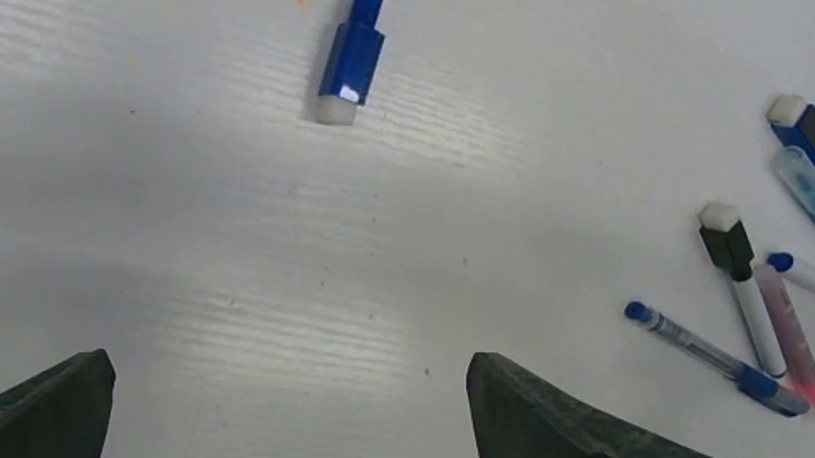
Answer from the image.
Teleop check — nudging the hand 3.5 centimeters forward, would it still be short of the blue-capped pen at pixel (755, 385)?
yes
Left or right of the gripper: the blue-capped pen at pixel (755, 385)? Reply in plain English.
From the hand's current position, the blue-capped pen at pixel (755, 385) is to the right.
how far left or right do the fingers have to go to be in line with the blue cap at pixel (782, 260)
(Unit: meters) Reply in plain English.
To be in line with the blue cap at pixel (782, 260), the fingertips should slide 0.227 meters to the right.
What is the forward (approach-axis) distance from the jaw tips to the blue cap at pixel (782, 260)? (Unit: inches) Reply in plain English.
Measured along the approach axis, the fingertips are short of the blue cap at pixel (782, 260) by 4.8 inches.
